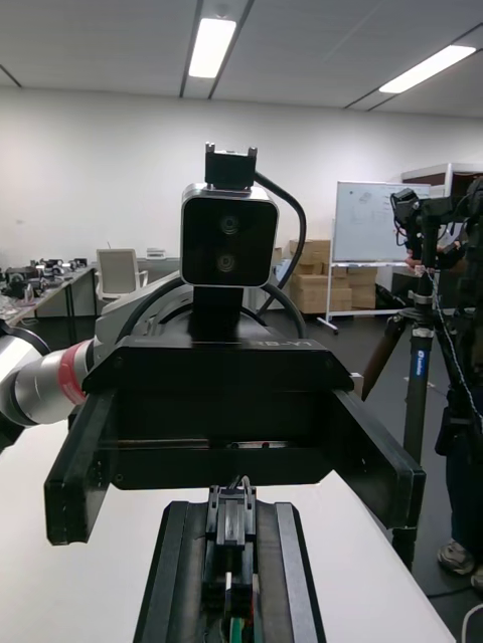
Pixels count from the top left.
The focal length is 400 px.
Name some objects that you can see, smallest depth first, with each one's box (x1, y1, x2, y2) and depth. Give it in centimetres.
- white desk: [0, 423, 454, 643]; 54.2 cm
- black tripod: [362, 213, 441, 570]; 94.0 cm
- sneaker: [438, 540, 475, 576]; 143.5 cm
- white desk: [3, 265, 98, 345]; 240.9 cm
- fluorescent ceiling light: [189, 19, 236, 78]; 347.2 cm
- fluorescent ceiling light: [379, 45, 476, 93]; 382.3 cm
- white office chair: [97, 249, 148, 301]; 437.6 cm
- whiteboard: [331, 182, 430, 262]; 474.2 cm
- cardboard box: [332, 266, 348, 278]; 514.5 cm
- cardboard box: [291, 275, 352, 313]; 515.6 cm
- cardboard box: [347, 267, 377, 287]; 520.6 cm
- cardboard box: [352, 284, 375, 309]; 526.8 cm
- cardboard box: [289, 239, 330, 264]; 535.1 cm

